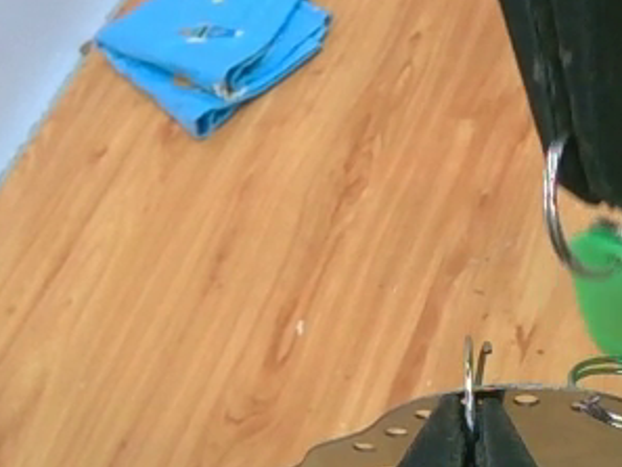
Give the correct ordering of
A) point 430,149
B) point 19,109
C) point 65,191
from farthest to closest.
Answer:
point 19,109
point 65,191
point 430,149

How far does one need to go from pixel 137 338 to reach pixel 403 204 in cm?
20.5

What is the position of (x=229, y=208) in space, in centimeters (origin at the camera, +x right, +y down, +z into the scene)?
(-5.6, -1.8, 68.4)

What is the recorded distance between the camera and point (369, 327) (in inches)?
22.19

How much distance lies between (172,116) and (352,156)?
180mm

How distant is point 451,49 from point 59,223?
337 mm

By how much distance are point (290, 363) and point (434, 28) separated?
294mm

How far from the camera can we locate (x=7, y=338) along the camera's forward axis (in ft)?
2.32

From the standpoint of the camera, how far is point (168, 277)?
2.193 ft

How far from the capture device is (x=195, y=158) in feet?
2.41

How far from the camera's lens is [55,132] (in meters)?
0.84

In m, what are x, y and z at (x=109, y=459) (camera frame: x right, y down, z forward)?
(-0.125, 0.144, 0.594)

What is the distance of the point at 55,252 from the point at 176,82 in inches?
6.58

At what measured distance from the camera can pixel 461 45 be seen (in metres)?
0.68

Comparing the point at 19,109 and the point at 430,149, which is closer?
the point at 430,149

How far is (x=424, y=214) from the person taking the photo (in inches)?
23.50

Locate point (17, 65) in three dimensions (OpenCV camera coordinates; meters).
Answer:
(-0.252, -0.146, 0.864)

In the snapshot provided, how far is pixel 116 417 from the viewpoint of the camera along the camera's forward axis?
24.13 inches

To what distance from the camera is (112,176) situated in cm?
76.7

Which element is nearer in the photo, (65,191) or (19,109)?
(65,191)

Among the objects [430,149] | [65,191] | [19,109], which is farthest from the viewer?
[19,109]

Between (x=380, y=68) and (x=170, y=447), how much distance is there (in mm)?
320
